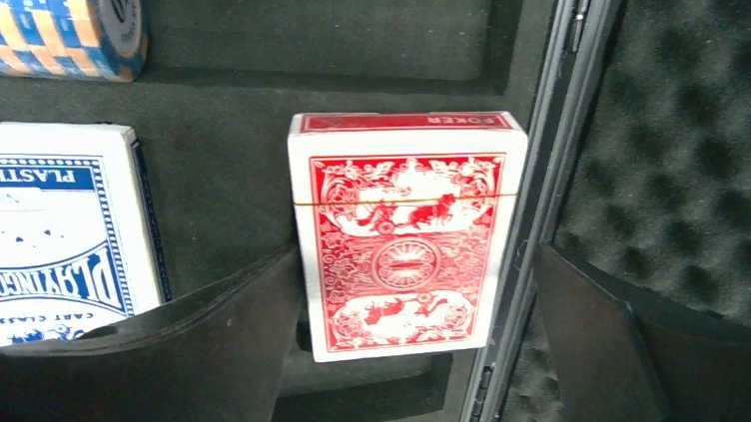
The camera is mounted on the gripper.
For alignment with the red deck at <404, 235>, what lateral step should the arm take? 0.4 cm left
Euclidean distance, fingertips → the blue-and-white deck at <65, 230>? 10.2 cm
